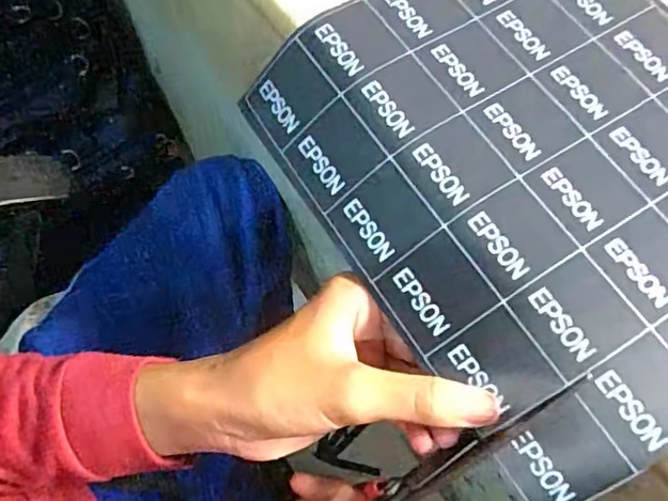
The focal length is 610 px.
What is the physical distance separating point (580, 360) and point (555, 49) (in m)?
0.151

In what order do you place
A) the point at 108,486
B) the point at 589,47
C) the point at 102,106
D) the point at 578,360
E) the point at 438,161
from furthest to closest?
the point at 102,106, the point at 108,486, the point at 589,47, the point at 438,161, the point at 578,360

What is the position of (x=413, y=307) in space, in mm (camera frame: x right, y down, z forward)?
(34, 25, 264)

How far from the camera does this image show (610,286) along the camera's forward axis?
0.250 m

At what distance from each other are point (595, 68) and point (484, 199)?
0.091m

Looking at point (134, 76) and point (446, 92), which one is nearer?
point (446, 92)

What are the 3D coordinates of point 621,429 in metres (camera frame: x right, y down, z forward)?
(0.109, 0.069, 0.234)

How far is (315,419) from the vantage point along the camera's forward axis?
248 mm

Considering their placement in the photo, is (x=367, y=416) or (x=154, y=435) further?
(x=154, y=435)

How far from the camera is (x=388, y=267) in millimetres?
269

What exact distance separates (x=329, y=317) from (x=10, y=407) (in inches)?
6.73

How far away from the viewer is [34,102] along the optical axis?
69.3cm

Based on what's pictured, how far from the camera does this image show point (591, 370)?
239 millimetres

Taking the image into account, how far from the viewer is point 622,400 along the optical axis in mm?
235

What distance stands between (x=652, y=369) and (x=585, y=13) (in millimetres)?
176

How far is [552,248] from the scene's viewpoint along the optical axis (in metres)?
0.256

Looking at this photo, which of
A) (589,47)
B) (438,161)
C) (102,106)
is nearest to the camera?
(438,161)

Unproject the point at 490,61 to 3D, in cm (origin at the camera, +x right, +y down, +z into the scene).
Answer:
(7.4, -8.9, 29.4)

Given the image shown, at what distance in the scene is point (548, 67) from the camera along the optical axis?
293 millimetres

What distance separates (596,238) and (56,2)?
24.91 inches

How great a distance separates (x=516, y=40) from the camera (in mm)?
300

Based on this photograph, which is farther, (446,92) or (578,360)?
(446,92)

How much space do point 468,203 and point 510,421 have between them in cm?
9.2
